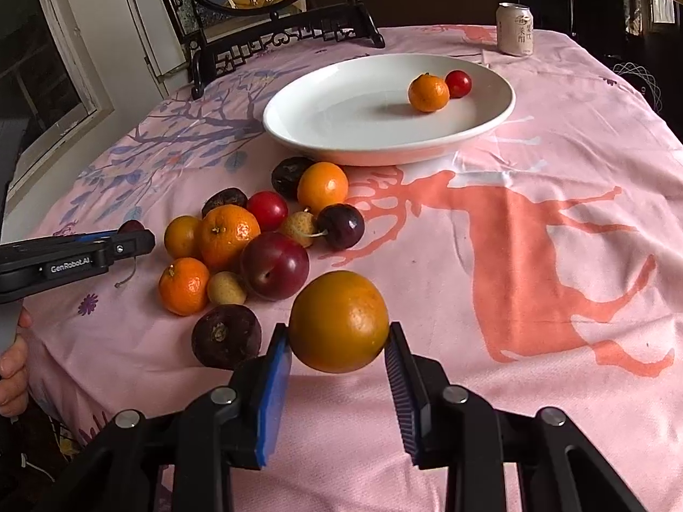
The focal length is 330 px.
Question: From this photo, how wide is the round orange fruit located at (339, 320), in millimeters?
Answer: 34 mm

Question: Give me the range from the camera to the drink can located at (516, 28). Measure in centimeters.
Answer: 39 cm

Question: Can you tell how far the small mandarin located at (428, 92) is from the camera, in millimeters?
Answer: 282 mm

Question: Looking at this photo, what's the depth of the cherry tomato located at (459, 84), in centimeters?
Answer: 31 cm

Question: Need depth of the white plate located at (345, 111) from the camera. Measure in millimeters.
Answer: 342 mm

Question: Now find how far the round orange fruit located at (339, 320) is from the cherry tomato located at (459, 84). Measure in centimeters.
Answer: 31 cm

